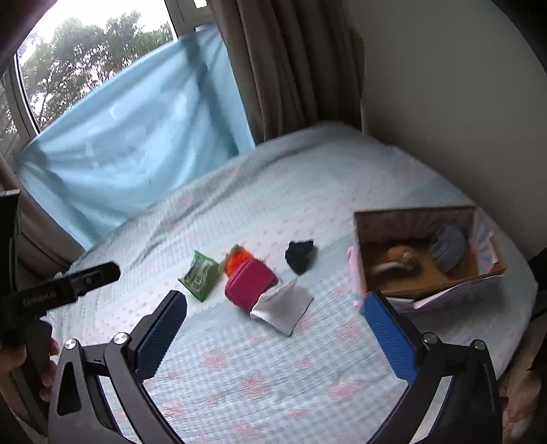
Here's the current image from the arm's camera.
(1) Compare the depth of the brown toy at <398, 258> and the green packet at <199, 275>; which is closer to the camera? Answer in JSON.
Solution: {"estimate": "brown toy"}
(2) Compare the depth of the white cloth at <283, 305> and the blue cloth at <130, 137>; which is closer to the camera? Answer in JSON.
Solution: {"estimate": "white cloth"}
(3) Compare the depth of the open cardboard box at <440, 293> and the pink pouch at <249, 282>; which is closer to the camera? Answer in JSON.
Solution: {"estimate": "open cardboard box"}
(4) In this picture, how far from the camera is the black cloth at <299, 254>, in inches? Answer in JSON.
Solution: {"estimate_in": 17.6}
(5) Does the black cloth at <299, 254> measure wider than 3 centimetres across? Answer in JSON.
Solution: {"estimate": true}
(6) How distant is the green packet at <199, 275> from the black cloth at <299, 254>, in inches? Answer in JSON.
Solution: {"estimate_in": 9.1}
